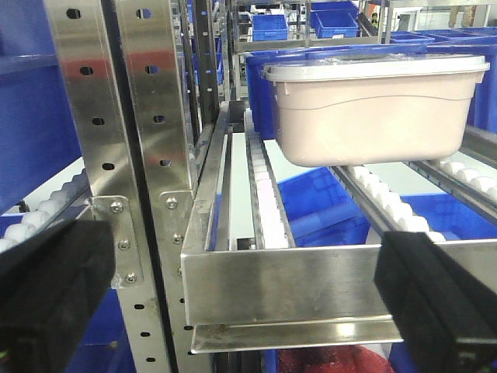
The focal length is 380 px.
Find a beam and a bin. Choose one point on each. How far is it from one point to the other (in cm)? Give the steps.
Beam: pixel (311, 284), depth ≈ 32.2 cm
Bin: pixel (373, 109), depth ≈ 54.1 cm
Difference across the image ≈ 22.2 cm
Depth difference = 54.1 - 32.2 = 21.9 cm
Total distance = sqrt(difference across the image^2 + depth difference^2) = sqrt(22.2^2 + 21.9^2) = 31.2 cm
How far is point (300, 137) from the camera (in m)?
0.548
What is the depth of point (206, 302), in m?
0.327
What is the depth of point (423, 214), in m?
0.906
